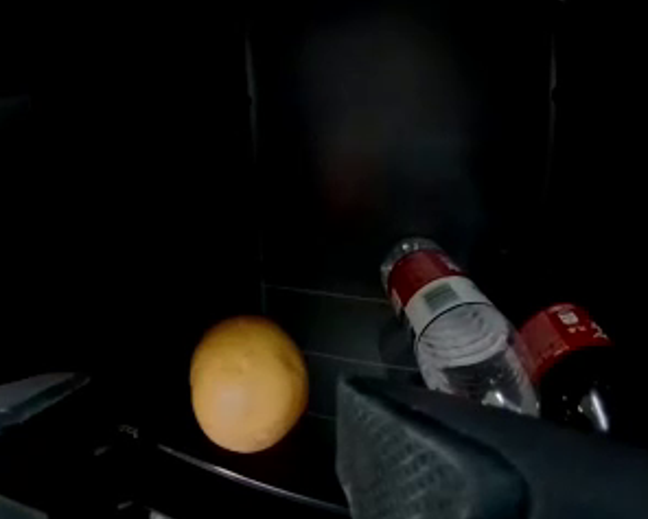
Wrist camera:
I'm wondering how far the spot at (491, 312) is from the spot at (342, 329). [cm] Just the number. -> 19.1
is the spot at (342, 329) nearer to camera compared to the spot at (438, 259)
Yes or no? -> no
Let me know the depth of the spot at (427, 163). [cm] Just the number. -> 31.8
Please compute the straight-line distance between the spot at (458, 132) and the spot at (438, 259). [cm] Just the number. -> 11.7
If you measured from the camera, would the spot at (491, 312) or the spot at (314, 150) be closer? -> spot at (491, 312)
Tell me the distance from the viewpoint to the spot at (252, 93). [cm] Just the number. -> 30.8
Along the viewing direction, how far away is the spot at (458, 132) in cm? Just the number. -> 30.2
